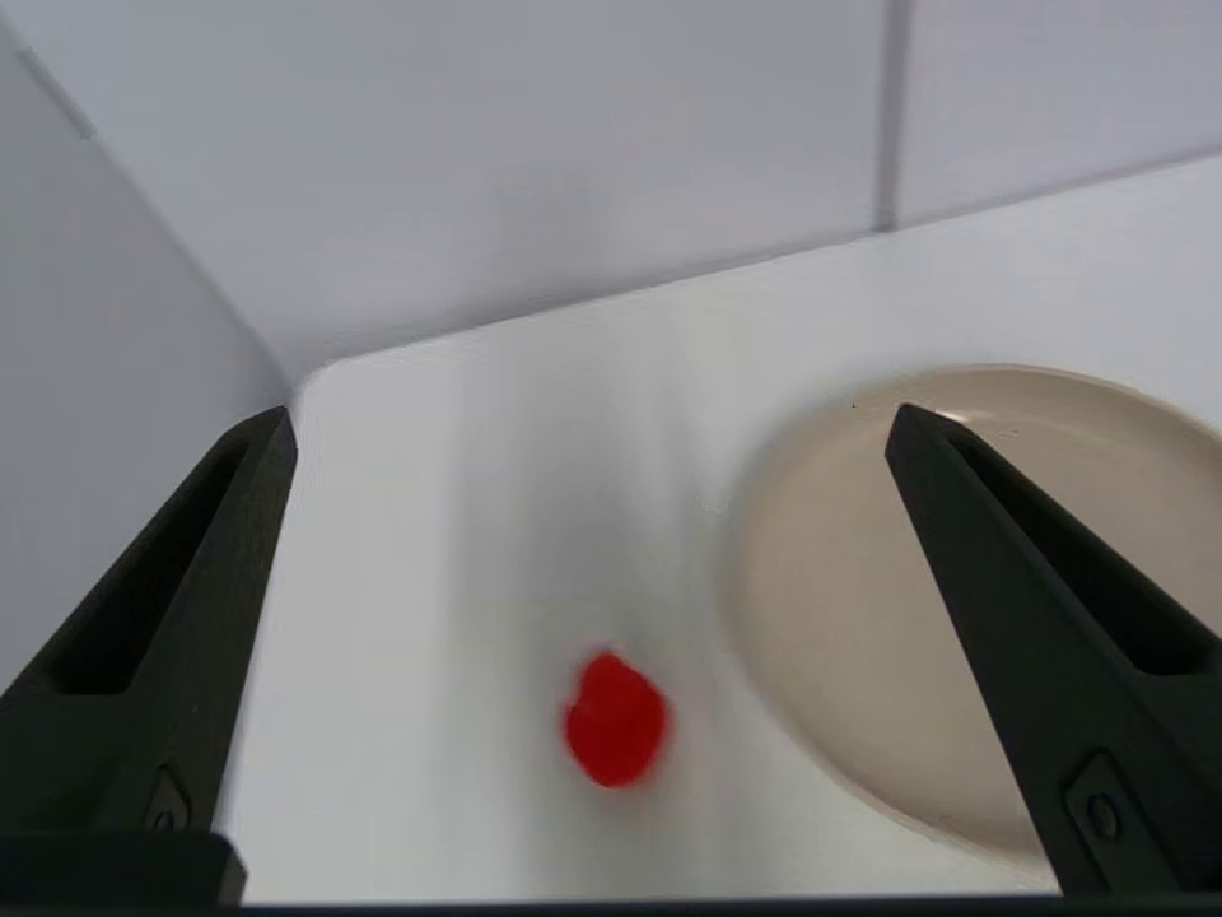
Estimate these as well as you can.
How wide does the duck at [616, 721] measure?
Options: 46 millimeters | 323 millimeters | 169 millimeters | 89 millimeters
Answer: 46 millimeters
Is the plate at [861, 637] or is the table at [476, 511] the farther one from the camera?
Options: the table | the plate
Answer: the table
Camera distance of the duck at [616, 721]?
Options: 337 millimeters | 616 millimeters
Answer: 337 millimeters
